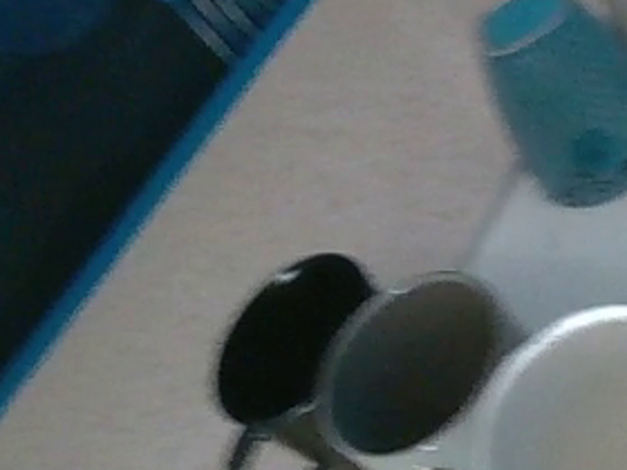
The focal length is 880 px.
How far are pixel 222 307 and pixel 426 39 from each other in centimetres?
26.1

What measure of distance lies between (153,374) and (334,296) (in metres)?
0.242

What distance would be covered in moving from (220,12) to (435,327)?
58.3cm

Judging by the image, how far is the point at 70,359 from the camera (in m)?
0.712

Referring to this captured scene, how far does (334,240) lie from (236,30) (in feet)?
1.176

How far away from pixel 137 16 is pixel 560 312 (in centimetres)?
52.8

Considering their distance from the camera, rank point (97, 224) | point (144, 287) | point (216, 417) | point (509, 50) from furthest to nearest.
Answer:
1. point (97, 224)
2. point (144, 287)
3. point (216, 417)
4. point (509, 50)

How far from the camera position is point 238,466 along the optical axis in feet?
1.265

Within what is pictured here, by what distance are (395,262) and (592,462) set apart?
260 mm

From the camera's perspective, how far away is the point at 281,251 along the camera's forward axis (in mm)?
626

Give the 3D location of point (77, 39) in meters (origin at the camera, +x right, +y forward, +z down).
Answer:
(-0.197, 0.787, -0.166)

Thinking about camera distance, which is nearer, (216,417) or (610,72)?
(610,72)

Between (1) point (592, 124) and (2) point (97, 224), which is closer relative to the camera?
(1) point (592, 124)

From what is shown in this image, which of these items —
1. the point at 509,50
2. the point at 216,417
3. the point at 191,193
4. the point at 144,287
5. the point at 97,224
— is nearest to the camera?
the point at 509,50

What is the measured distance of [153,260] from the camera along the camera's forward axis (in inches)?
28.73

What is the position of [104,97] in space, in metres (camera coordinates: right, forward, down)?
(-0.180, 0.807, -0.120)

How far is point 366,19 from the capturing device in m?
0.769

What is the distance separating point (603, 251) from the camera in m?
0.440

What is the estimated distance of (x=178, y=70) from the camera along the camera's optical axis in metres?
0.845

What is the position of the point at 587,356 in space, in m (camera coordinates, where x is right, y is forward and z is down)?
(0.094, 0.289, 0.042)

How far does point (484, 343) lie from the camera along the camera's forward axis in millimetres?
338

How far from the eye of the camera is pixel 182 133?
2.807 feet
